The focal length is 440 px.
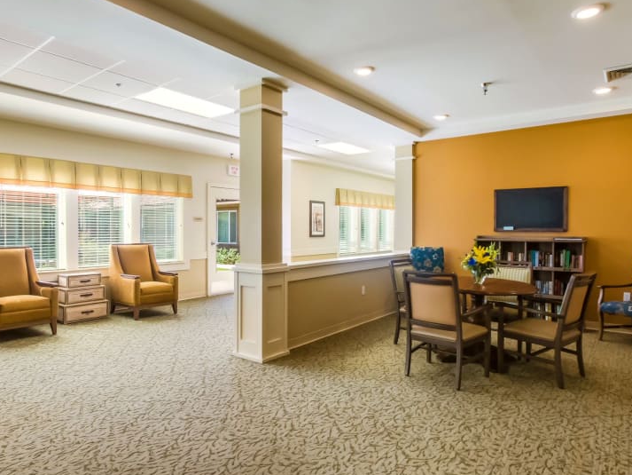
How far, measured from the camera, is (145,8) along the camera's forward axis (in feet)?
9.60

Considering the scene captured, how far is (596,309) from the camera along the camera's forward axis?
18.5ft

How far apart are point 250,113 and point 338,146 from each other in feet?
12.2

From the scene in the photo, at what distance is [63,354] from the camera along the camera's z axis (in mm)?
4450

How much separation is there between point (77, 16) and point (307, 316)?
136 inches

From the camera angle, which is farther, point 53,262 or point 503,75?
point 53,262

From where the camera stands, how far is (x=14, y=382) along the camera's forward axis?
3626 millimetres

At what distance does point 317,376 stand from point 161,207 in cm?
492

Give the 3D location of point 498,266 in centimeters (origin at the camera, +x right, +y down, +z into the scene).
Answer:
(219, 35, 532)

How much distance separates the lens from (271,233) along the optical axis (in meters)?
4.24

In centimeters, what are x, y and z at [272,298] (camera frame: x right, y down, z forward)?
(-43, 60, 427)

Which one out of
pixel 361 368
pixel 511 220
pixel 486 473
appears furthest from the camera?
pixel 511 220

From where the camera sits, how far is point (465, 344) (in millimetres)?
3574

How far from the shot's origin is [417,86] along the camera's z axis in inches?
189

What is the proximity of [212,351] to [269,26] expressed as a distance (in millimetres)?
3182

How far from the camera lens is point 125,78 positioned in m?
4.36

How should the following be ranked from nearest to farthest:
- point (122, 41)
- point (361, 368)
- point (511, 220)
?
point (122, 41) → point (361, 368) → point (511, 220)

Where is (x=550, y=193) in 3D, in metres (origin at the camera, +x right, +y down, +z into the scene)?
(3.11, -0.59, 5.88)

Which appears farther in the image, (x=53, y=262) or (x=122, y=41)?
(x=53, y=262)

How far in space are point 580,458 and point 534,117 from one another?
4.64 m

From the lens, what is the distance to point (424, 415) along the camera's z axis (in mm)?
3073

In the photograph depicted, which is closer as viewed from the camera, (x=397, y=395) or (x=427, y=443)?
(x=427, y=443)

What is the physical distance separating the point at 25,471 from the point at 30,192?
4.78 m
